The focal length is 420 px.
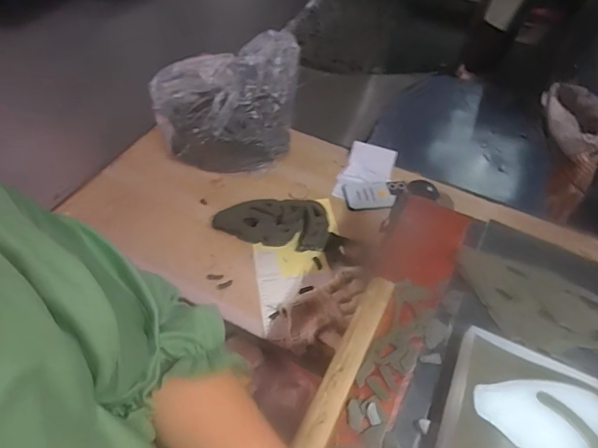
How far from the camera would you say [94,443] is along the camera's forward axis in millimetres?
224

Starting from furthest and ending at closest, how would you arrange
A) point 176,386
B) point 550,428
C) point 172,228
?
point 172,228, point 550,428, point 176,386

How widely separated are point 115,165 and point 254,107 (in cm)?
40.3

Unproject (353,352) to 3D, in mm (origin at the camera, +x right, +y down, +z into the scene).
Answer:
(65, 157, 517)

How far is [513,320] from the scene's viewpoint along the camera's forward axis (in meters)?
0.569

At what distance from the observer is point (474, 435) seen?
0.444 m

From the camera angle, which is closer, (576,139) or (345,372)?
(345,372)

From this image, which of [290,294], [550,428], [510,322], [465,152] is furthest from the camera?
[465,152]

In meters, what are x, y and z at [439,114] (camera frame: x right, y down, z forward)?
(0.550, -0.430, 1.683)

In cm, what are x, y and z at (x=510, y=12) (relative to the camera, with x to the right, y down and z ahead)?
(113.9, -114.7, 233.2)

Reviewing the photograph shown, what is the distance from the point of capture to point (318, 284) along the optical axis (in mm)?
888

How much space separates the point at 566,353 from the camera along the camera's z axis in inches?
21.42

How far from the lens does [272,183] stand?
3.467 ft

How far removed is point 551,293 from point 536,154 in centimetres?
127.6

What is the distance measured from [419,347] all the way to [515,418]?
4.88 inches

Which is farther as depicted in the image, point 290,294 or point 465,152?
point 465,152

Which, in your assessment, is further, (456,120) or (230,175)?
(456,120)

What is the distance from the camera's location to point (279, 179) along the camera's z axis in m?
1.067

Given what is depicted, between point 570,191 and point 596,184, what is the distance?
101 millimetres

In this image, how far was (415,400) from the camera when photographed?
49.6 centimetres

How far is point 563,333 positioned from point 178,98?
0.932m

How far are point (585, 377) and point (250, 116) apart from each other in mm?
817

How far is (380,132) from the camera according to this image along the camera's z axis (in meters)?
1.692
